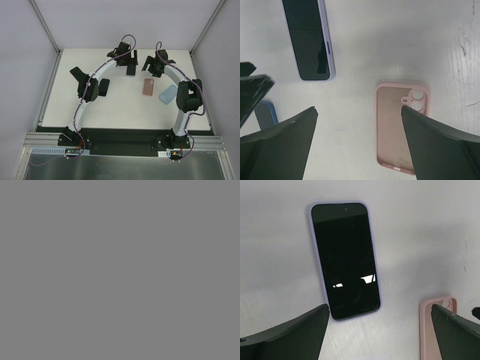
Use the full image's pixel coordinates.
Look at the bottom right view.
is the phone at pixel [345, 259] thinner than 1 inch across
no
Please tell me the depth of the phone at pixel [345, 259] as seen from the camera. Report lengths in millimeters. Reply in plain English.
The phone at pixel [345, 259] has a depth from the camera of 221 millimeters.
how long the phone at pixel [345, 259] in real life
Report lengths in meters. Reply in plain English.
At its longest, the phone at pixel [345, 259] measures roughly 0.146 meters.
